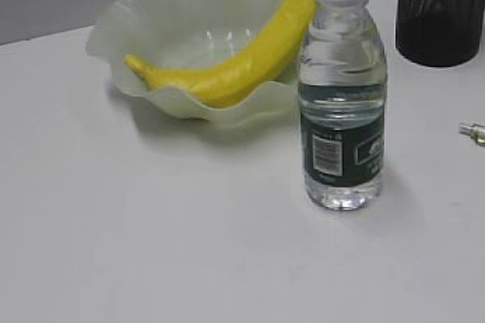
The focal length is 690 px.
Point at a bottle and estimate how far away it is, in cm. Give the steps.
Pixel: (343, 69)
Endpoints: (299, 83), (386, 83)
Size in the image = 386 - 299 = 87 px
Actual size ≈ 5.4 cm
Depth = focal length · actual size / size in the image = 690 · 5.4 / 87 = 42.8 cm
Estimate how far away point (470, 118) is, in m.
0.57
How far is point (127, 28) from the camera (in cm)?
60.0
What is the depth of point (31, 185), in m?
0.52
